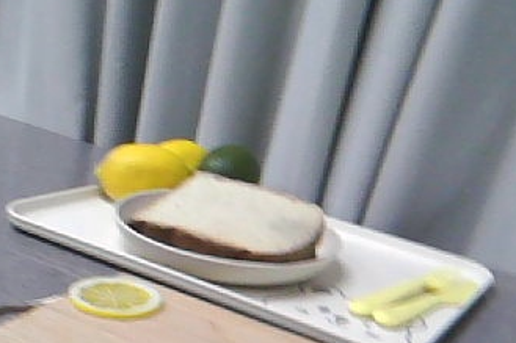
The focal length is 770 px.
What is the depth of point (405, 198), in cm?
82.3
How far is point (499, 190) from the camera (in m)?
0.805
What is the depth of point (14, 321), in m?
0.447
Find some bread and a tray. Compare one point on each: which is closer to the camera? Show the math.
Bread: pixel (220, 216), depth ≈ 61.2 cm
Tray: pixel (74, 220), depth ≈ 68.5 cm
Comparison: 61.2 < 68.5
Answer: bread
